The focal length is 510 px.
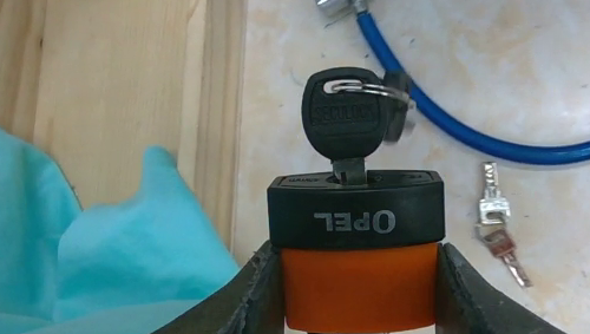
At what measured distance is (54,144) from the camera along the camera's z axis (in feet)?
1.63

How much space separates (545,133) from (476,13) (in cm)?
9.7

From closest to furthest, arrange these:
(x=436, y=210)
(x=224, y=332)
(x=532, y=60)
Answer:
(x=224, y=332) < (x=436, y=210) < (x=532, y=60)

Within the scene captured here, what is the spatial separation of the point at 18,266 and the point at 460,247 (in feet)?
1.09

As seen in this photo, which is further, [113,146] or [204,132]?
[113,146]

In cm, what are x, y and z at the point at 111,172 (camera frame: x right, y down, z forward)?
(-15.5, 0.6, 46.0)

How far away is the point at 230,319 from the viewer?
9.2cm

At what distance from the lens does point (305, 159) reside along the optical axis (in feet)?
1.26

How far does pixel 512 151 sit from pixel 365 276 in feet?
0.72

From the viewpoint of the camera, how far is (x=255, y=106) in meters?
0.41

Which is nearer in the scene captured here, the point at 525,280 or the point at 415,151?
the point at 525,280

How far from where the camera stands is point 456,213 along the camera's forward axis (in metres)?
0.33

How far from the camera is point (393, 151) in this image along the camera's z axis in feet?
1.16

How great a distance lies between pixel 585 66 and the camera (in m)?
0.30

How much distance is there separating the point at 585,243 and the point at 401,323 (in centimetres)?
21.7

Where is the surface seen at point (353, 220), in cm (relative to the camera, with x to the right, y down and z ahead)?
(1.5, 1.3, 12.5)

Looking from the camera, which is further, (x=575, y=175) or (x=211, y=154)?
(x=211, y=154)

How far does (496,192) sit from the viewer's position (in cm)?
31.6

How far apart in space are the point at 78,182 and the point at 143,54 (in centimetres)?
12.6

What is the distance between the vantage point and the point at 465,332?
91 mm

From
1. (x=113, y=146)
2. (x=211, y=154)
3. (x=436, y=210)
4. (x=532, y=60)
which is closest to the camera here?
(x=436, y=210)

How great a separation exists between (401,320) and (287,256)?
3.4 cm

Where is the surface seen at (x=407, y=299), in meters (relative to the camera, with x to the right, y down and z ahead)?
(0.029, 0.034, 0.129)
